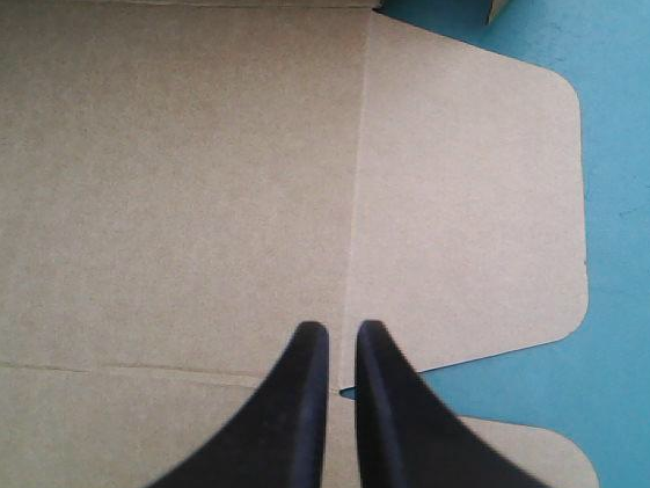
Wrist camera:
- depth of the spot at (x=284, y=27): 10.8 inches
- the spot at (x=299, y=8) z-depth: 10.9 inches
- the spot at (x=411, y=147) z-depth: 10.1 inches
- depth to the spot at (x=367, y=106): 10.4 inches
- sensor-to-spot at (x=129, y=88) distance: 10.6 inches
